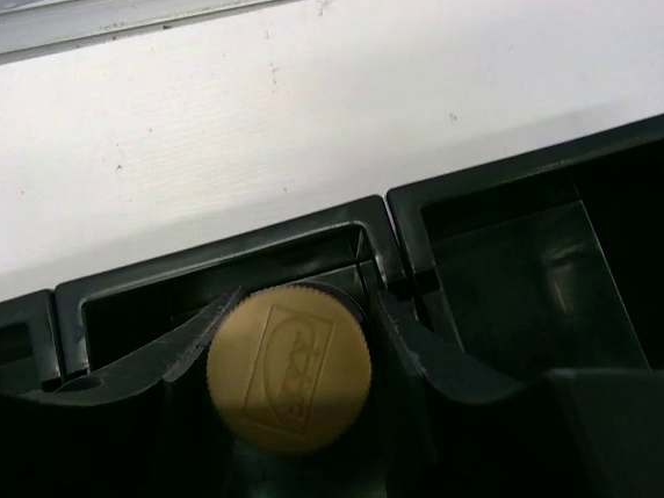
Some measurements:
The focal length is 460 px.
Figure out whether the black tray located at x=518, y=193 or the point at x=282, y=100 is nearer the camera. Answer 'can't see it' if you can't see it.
black tray located at x=518, y=193
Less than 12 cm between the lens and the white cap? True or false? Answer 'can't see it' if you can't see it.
can't see it
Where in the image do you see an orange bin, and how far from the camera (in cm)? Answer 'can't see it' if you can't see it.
can't see it
